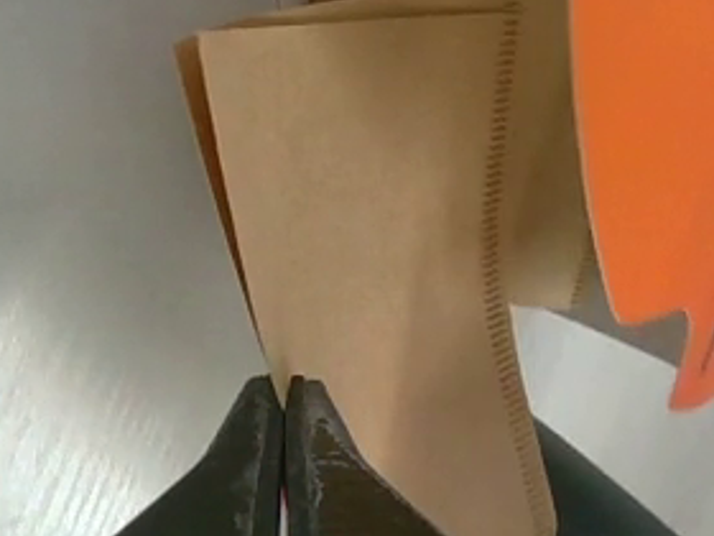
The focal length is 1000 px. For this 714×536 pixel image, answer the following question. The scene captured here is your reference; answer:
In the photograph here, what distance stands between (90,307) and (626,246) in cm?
8.4

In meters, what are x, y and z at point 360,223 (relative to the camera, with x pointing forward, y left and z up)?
(0.153, 0.000, 0.007)

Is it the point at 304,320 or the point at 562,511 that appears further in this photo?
the point at 562,511

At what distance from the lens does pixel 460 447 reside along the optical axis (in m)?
0.187

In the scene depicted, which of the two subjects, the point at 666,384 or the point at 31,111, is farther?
the point at 666,384

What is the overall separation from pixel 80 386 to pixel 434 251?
0.206ft

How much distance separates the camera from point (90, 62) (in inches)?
5.48

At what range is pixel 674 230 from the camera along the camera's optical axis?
17.2cm

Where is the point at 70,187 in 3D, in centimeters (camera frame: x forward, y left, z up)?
(14.4, 4.2, 1.2)

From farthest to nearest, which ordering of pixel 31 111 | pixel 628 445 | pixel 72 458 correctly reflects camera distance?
pixel 628 445
pixel 72 458
pixel 31 111

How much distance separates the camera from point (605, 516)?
227 millimetres

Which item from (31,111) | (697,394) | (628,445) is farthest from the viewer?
(628,445)

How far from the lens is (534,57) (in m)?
0.180

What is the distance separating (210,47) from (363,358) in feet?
0.191

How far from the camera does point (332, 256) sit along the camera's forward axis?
0.149 metres

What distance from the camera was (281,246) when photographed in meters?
0.140

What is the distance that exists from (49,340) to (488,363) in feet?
0.268

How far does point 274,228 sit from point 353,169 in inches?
0.69

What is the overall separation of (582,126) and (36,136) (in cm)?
7.5

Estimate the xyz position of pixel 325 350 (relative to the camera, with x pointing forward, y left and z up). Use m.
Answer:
(0.152, 0.005, -0.013)

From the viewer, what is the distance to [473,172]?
174 mm

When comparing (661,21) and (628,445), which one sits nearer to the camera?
(661,21)

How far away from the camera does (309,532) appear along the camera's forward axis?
3.47 inches
